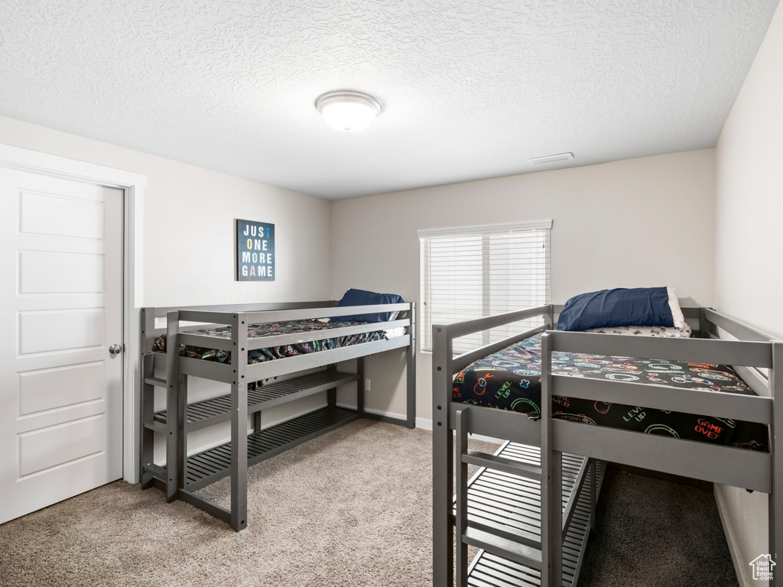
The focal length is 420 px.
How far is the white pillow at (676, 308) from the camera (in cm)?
244.7
